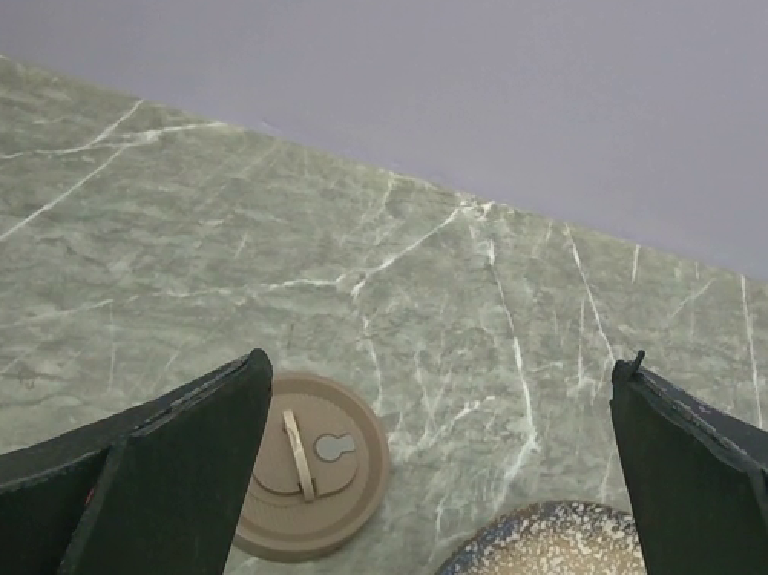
Toward the brown lid: must the speckled plate @ x=572, y=552 shift left or right in the frame?
Answer: Left
Determine whether a 2.7 cm forward translation of the gripper leaves the fingertips short of the point level with the brown lid. Write 1 for yes and 0 for no.
Answer: 1
